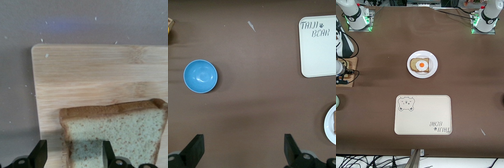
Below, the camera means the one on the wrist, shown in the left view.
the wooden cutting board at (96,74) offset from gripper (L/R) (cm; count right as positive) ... 2.2
